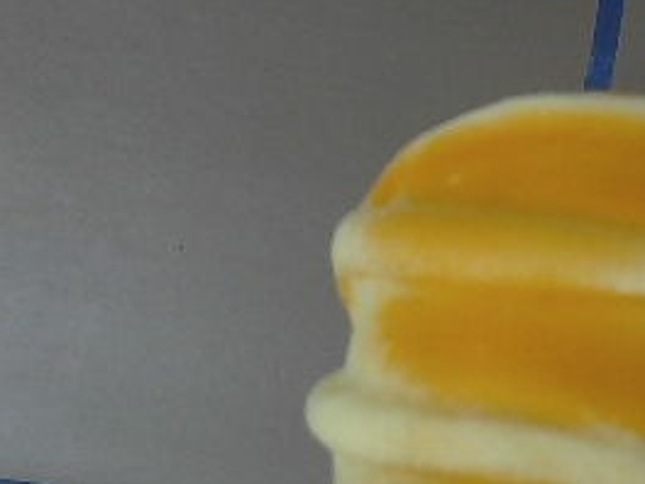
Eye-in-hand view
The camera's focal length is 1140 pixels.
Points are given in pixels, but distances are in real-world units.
[INFO] straight-line distance the point at (506, 377) to the point at (52, 138): 0.384 meters
[INFO] the point at (638, 421) depth (from camera): 0.113 meters
[INFO] more distant: the point at (506, 377) or the point at (230, 326): the point at (230, 326)
[INFO] the point at (184, 304) camera range: 0.474 meters
[INFO] the point at (52, 138) distance from viewpoint: 0.475 meters
[INFO] the point at (230, 326) ↔ the point at (184, 304) distance: 0.021 meters
